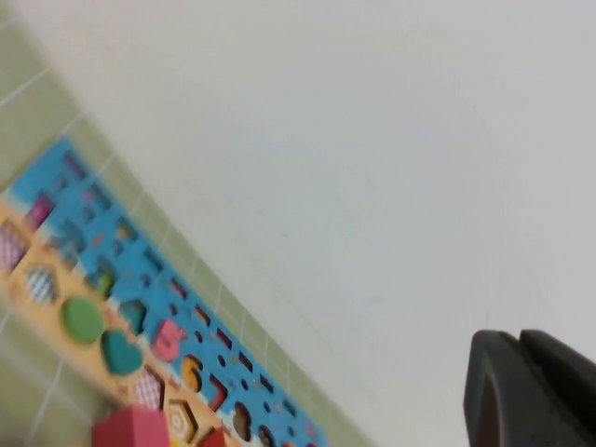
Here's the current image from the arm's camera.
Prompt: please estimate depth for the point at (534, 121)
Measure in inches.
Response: around 20.7 in

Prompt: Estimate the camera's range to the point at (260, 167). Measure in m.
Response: around 0.577 m

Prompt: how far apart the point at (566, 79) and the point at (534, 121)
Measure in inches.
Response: around 1.7 in

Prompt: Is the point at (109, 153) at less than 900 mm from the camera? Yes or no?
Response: yes

